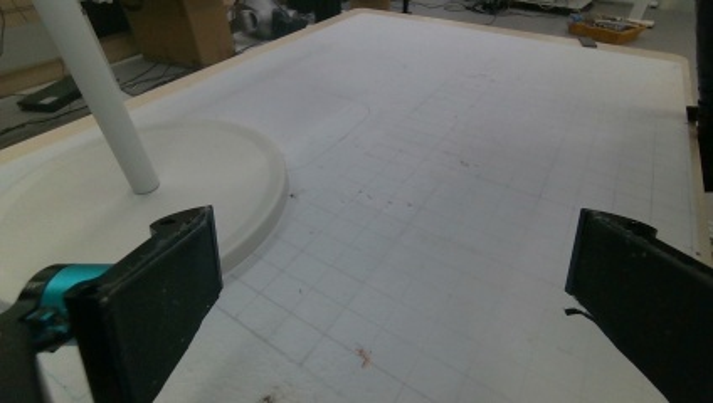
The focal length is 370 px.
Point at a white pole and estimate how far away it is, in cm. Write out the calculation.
Position in the image: (73, 36)
Edges: (86, 99), (114, 84)
Apparent size = √((114 - 86)² + (99 - 84)²) = 32 px
True size ≈ 1.8 cm
Distance = focal length · true size / apparent size = 370 · 1.8 / 32 = 20.8 cm
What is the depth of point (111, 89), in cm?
21.9
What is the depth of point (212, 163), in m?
0.298
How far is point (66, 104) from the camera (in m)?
1.833
